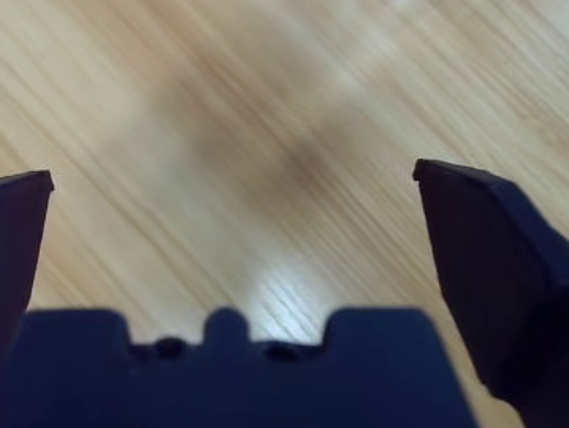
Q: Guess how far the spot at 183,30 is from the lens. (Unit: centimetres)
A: around 24.1 centimetres
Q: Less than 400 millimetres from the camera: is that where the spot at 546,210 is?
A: yes
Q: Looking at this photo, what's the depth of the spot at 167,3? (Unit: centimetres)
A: around 24.1 centimetres
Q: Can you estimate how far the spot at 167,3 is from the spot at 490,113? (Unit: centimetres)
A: around 17.9 centimetres
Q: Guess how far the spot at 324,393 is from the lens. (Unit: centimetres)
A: around 5.0 centimetres
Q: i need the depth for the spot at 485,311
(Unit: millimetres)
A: around 96 millimetres
